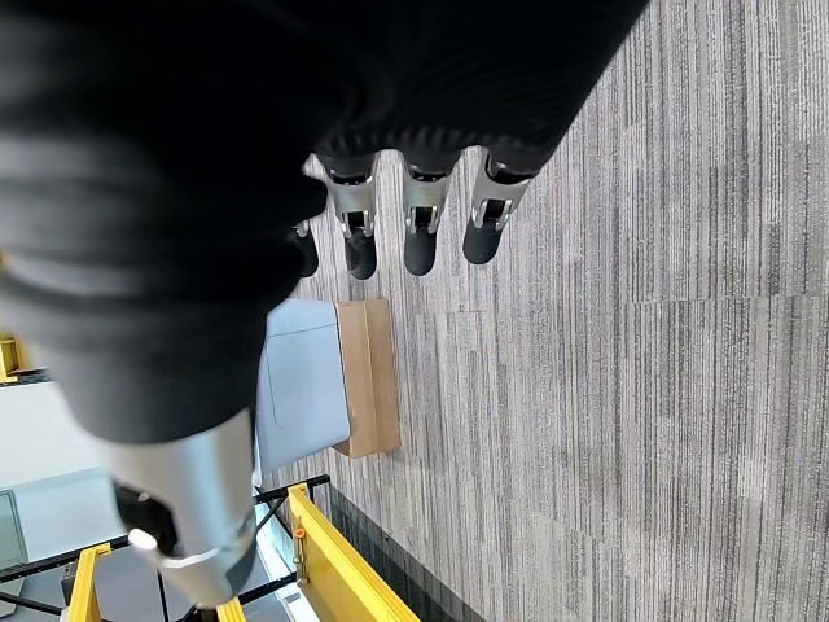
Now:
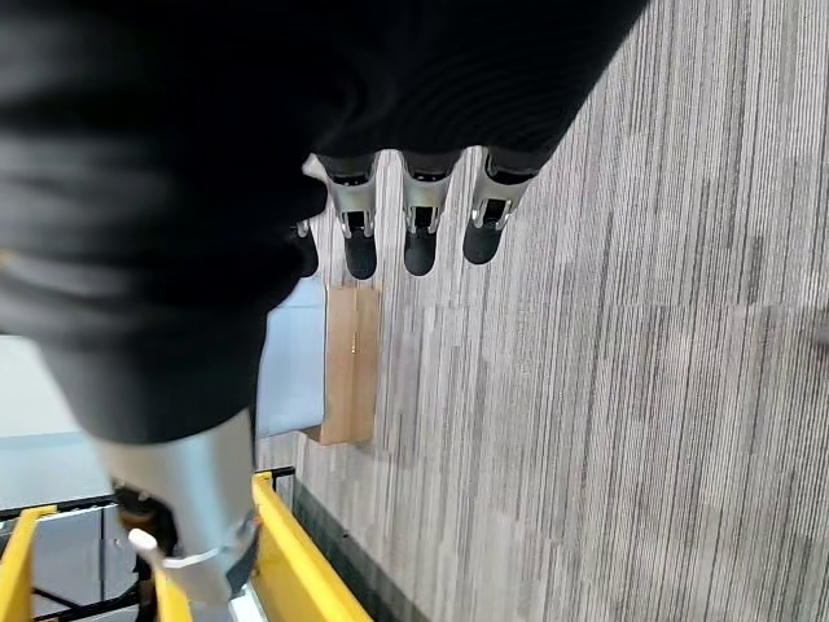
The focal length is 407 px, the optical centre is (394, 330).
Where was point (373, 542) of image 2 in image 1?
[415, 544]
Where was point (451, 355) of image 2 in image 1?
[468, 360]
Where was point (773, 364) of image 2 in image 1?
[802, 355]
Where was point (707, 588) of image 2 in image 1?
[755, 579]
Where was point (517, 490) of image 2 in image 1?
[552, 490]
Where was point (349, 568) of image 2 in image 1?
[394, 569]
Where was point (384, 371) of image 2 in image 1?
[403, 379]
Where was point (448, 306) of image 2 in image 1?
[459, 311]
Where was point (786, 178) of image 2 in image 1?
[799, 162]
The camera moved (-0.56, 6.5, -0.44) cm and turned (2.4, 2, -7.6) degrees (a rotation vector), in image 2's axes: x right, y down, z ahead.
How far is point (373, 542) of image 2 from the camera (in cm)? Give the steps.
Same point in image 1: (415, 544)
Lens distortion: small
With the camera's turn undone = (415, 544) rotated by (-2.4, -2, 7.6) degrees = (371, 566)
Shift in y = 566 - 542 = 24 px
Pixels from centre = 566 - 330 = 236 px
Depth = (focal length × move down - pixels from centre × move ahead) / shift = (407 × 6.5 - 236 × (-0.44)) / 24 = (2645.5 - (-103.84)) / 24 = 2749.34 / 24 = 114.6 cm
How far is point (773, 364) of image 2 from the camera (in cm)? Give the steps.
Same point in image 1: (802, 355)
Lens distortion: small
With the camera's turn undone = (802, 355) rotated by (-2.4, -2, 7.6) degrees = (769, 422)
Shift in y = 422 - 364 = 58 px
Pixels from centre = 422 - 330 = 92 px
Depth = (focal length × move down - pixels from centre × move ahead) / shift = (407 × 6.5 - 92 × (-0.44)) / 58 = (2645.5 - (-40.48)) / 58 = 2685.98 / 58 = 46.3 cm
